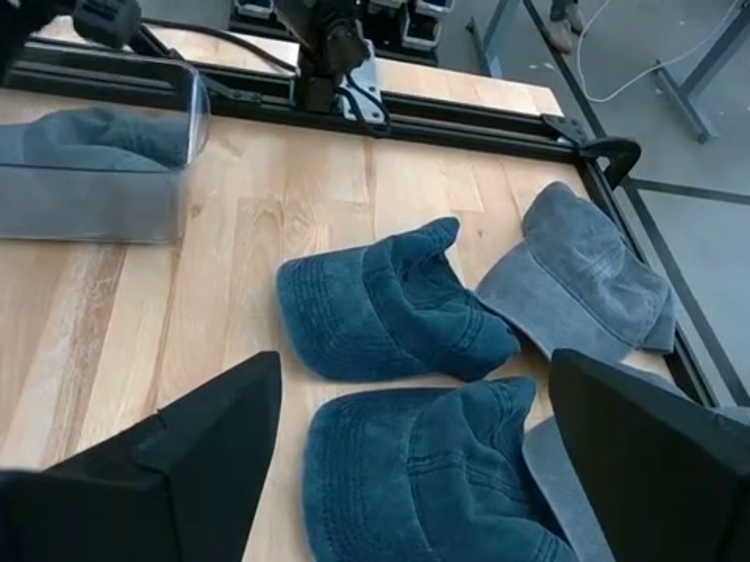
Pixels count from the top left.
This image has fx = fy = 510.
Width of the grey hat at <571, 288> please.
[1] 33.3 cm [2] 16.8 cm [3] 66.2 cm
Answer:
2
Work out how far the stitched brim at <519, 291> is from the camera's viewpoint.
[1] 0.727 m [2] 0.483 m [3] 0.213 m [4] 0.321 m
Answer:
2
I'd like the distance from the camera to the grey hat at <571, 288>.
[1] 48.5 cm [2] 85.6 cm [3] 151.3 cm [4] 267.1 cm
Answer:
1
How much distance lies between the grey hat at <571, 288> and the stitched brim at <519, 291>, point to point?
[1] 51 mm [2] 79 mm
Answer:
1
